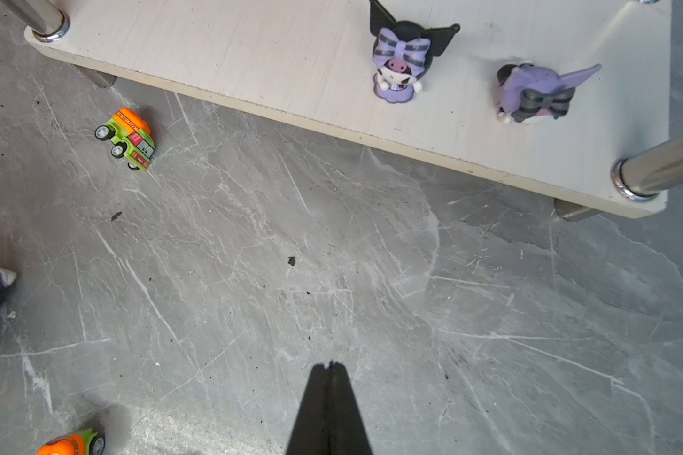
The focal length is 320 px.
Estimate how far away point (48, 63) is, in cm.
33.5
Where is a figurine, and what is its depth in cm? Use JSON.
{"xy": [408, 45], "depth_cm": 17.9}
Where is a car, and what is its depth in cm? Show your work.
Position in the image: (127, 129)
Endpoints: (113, 156), (147, 125)
Size in pixels = √((147 − 113)² + (156 − 125)²) = 46 px
Physical size ≈ 3.9 cm
Depth = focal length × physical size ÷ size in pixels = 320 × 3.9 ÷ 46 = 27.1 cm
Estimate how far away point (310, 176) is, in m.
0.29
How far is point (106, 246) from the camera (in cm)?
28.2
